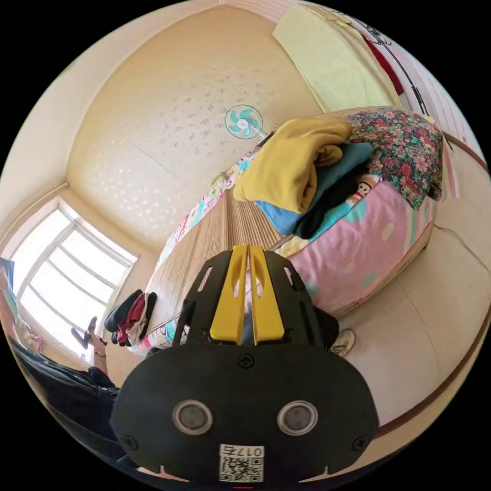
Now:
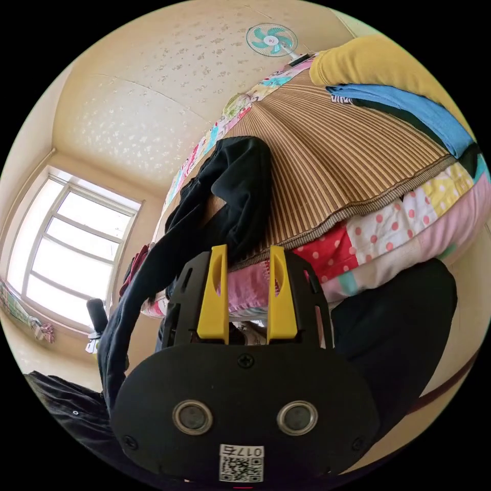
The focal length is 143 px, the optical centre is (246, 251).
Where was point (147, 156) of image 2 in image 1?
[147, 217]
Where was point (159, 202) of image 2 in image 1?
[153, 259]
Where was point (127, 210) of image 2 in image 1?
[124, 261]
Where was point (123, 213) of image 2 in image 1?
[121, 263]
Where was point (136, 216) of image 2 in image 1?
[132, 267]
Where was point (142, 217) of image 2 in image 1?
[138, 270]
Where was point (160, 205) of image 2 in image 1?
[154, 262]
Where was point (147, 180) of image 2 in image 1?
[144, 237]
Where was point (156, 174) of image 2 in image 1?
[153, 234]
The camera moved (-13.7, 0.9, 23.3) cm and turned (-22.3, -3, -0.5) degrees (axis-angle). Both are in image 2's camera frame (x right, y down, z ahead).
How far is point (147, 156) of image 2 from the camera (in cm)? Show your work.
Same point in image 1: (147, 217)
Lens distortion: too large to triangulate
Depth by eye: about 124.3 cm
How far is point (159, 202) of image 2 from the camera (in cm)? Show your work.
Same point in image 1: (153, 259)
Lens distortion: too large to triangulate
Depth by eye: about 176.4 cm
